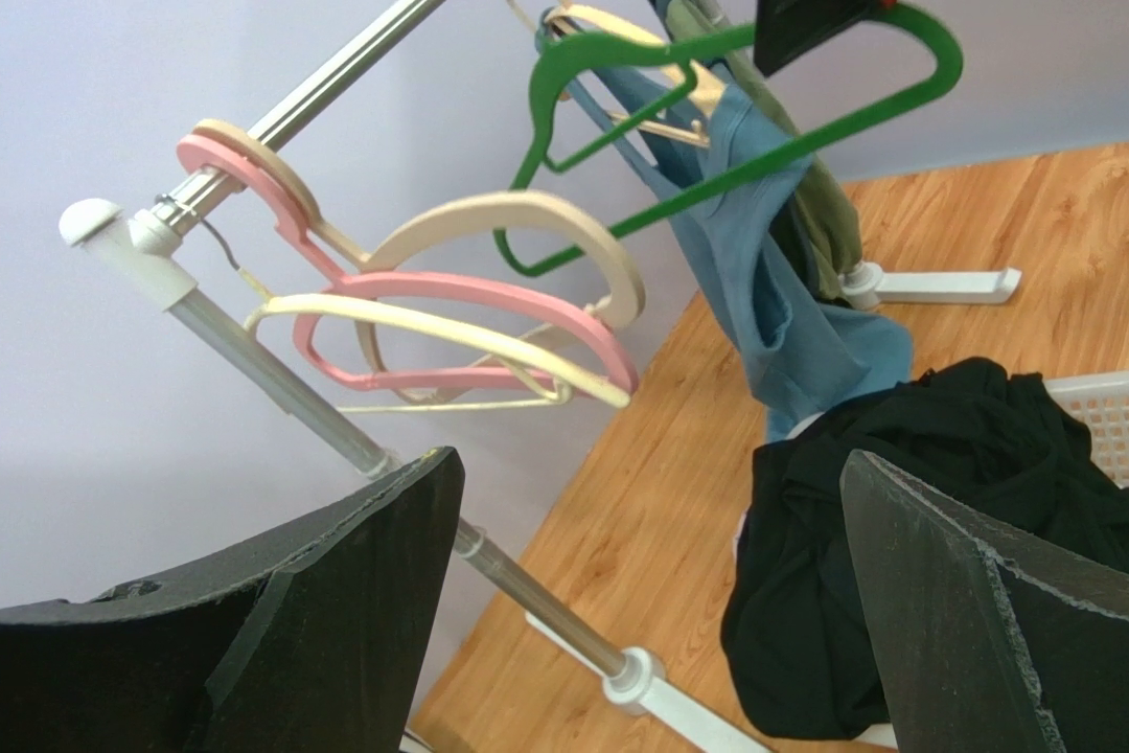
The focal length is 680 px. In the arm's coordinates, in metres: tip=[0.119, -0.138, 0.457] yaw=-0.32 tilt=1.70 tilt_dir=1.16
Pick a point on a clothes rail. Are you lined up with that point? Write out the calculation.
Clothes rail: pixel (131, 242)
Going straight down, the gripper lands: below the image
Gap right in the image ≈ -0.279 m
Gap up in the image ≈ 0.224 m
Image right, in the arm's axes = (cos(yaw), sin(yaw)) = (cos(-0.32), sin(-0.32)) = (0.949, -0.315)
Image up, in the arm's axes = (-sin(yaw), cos(yaw)) = (0.315, 0.949)
Move = gap right × image right + gap up × image up = -0.279 × (0.949, -0.315) + 0.224 × (0.315, 0.949) = (-0.194, 0.300) m
New position = tip + move = (0.119, -0.138) + (-0.194, 0.300) = (-0.075, 0.162) m
Length of the move = √((-0.194)² + 0.300²) = 0.357 m
Lined up (within 0.02 m)? 0.357 ≥ 0.02, so no
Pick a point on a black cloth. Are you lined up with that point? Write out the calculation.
Black cloth: pixel (967, 427)
Going straight down, the gripper lands: below the image
Gap right in the image ≈ 0.053 m
Gap up in the image ≈ 0.235 m
Image right, in the arm's axes = (cos(yaw), sin(yaw)) = (cos(-0.32), sin(-0.32)) = (0.949, -0.315)
Image up, in the arm's axes = (-sin(yaw), cos(yaw)) = (0.315, 0.949)
Move = gap right × image right + gap up × image up = 0.053 × (0.949, -0.315) + 0.235 × (0.315, 0.949) = (0.124, 0.206) m
New position = tip + move = (0.119, -0.138) + (0.124, 0.206) = (0.243, 0.068) m
Length of the move = √(0.124² + 0.206²) = 0.240 m
Lined up (within 0.02 m)? 0.240 ≥ 0.02, so no
